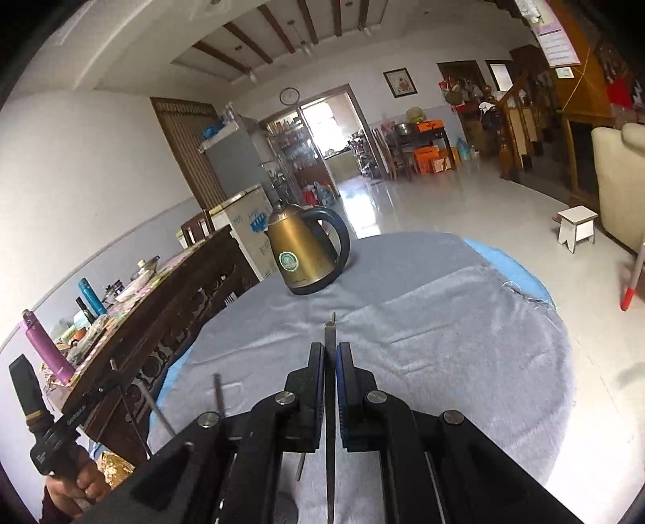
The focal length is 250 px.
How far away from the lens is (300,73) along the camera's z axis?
10.724 ft

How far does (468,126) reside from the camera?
11.125 ft

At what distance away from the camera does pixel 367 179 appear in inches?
182.16

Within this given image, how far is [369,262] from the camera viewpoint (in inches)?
24.66

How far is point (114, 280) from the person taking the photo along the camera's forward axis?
1217 mm

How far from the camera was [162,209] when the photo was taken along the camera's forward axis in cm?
180.3

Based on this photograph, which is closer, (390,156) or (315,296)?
(315,296)

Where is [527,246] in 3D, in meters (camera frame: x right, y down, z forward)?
(1.349, -0.258, 1.244)

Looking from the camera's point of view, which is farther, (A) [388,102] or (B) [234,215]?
(A) [388,102]

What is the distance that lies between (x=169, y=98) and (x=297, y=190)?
251.2 cm

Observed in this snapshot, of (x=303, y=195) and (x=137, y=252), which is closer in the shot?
(x=137, y=252)

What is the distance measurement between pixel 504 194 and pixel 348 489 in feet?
9.21

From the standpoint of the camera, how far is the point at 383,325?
16.60 inches

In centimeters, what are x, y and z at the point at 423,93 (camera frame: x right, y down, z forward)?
(178.0, -350.7, 327.6)

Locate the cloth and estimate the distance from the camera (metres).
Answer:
(463,354), 0.300 metres

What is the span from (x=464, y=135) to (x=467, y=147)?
0.36 meters

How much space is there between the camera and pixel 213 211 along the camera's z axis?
164.9cm

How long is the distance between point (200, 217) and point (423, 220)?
1.90 metres
